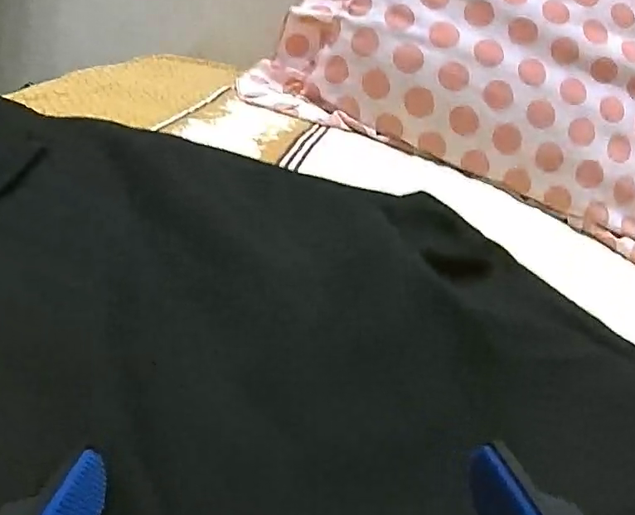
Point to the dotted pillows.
column 524, row 24
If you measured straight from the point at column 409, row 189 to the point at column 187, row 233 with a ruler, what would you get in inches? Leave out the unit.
9.0
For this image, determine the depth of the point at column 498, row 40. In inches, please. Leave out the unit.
17.0
